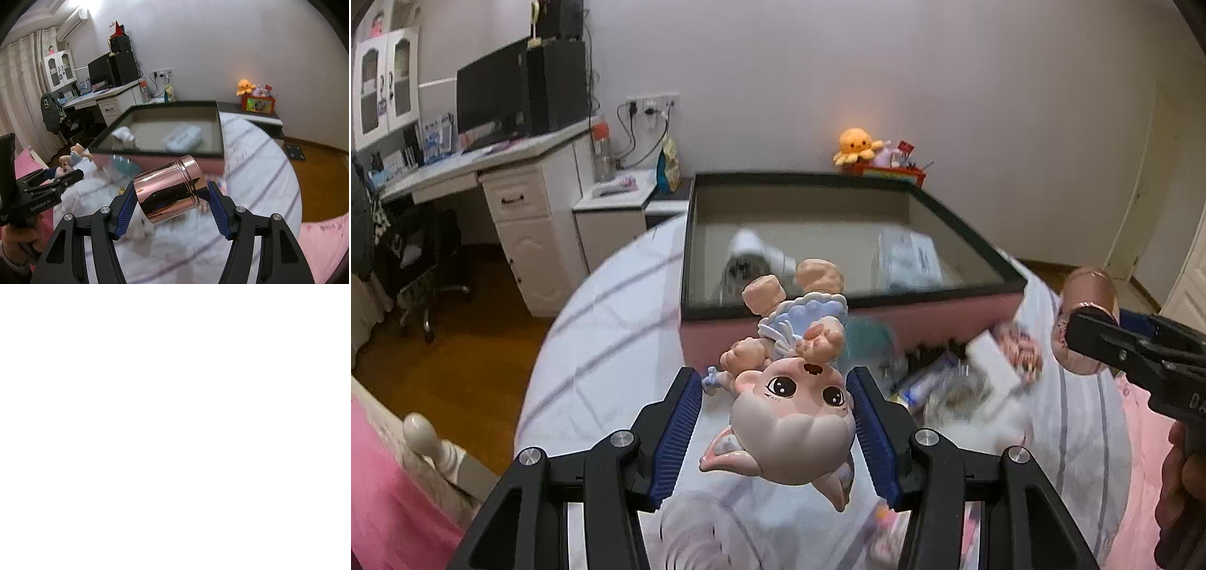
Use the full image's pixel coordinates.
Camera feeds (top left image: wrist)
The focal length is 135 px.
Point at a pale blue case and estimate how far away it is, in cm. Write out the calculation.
Position in the image: (182, 136)
Edges: (164, 139), (201, 137)
Span in the image = √((201 − 164)² + (139 − 137)²) = 37 px
Physical span ≈ 7.8 cm
Depth = focal length × physical span / span in the image = 135 × 7.8 / 37 = 28.5 cm
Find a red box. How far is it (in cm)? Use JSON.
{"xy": [258, 105], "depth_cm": 98.9}
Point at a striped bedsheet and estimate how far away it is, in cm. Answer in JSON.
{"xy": [257, 175], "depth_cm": 20.5}
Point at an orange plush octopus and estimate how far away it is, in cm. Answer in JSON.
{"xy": [245, 86], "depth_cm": 97.6}
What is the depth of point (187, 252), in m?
0.133
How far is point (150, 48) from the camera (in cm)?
117.4
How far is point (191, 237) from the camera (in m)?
0.150
